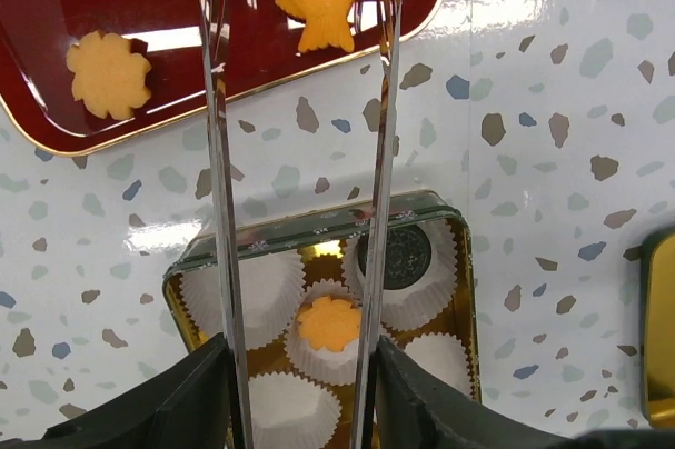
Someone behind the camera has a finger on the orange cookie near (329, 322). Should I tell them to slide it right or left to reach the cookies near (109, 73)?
left

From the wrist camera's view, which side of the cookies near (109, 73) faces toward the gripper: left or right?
right

